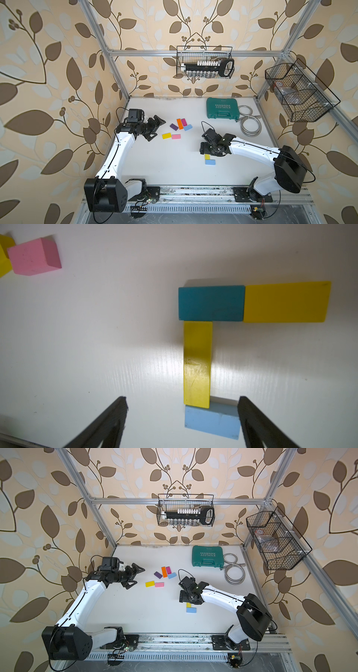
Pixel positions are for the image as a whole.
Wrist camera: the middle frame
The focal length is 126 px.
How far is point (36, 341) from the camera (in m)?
0.190
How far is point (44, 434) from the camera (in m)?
0.227
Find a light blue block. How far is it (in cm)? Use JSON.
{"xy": [212, 420], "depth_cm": 14.0}
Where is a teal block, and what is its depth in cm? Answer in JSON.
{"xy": [211, 304], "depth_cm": 11.8}
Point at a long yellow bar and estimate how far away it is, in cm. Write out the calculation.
Pixel: (196, 364)
Edges: (196, 406), (198, 321)
Span in pixels = sqrt((198 - 196)**2 + (406 - 321)**2) = 85 px
Actual span ~ 8.9 cm
Depth = focal length * actual span / span in pixels = 126 * 8.9 / 85 = 13.2 cm
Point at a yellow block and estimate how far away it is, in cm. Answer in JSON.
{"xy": [286, 302], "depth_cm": 10.5}
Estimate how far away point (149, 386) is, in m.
0.163
